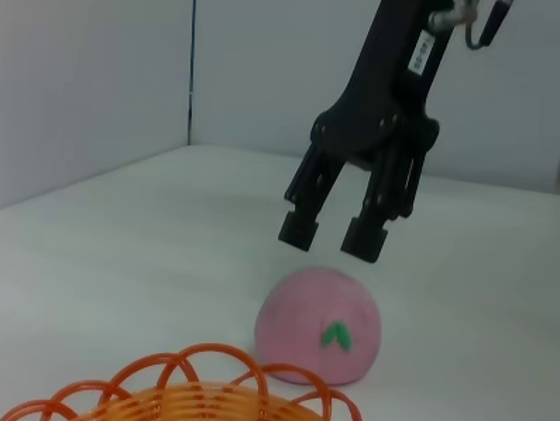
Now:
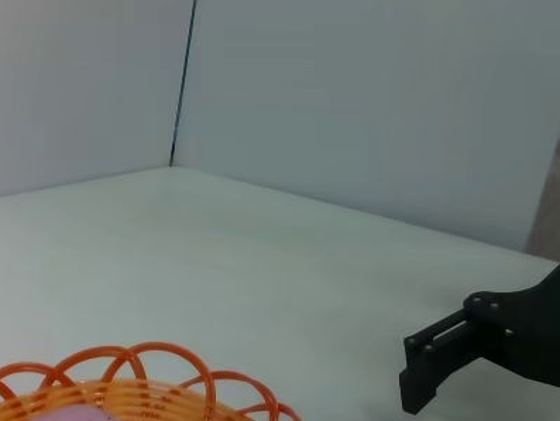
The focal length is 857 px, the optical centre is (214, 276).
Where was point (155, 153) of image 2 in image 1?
[172, 132]
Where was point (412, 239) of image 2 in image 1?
[440, 190]
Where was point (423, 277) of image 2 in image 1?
[456, 230]
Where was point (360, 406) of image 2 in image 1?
[409, 375]
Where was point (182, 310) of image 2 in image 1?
[221, 295]
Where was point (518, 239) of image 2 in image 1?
[549, 177]
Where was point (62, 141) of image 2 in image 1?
[81, 135]
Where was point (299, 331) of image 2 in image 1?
hidden
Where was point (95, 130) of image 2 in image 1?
[111, 119]
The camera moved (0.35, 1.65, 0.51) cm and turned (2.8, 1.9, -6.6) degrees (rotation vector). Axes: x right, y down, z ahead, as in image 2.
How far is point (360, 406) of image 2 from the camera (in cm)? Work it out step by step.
In image 1: (409, 375)
Lens distortion: small
With the camera's turn undone = (409, 375) rotated by (-2.8, -1.9, 6.6) degrees = (366, 437)
Shift in y = 437 - 406 = 31 px
Pixels from centre = 437 - 276 = 161 px
Depth = (focal length × move down - pixels from centre × move ahead) / shift = (857 × 1.65 - 161 × 0.51) / 31 = (1414.05 - 82.11) / 31 = 1331.94 / 31 = 43.0 cm
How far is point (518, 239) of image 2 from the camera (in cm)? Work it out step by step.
In image 1: (549, 177)
Lens distortion: small
With the camera's turn undone = (549, 177) rotated by (-2.8, -1.9, 6.6) degrees = (522, 257)
Shift in y = 257 - 239 = 18 px
Pixels from centre = 257 - 276 = -19 px
Depth = (focal length × move down - pixels from centre × move ahead) / shift = (857 × 1.65 - (-19) × 0.51) / 18 = (1414.05 - (-9.69)) / 18 = 1423.74 / 18 = 79.1 cm
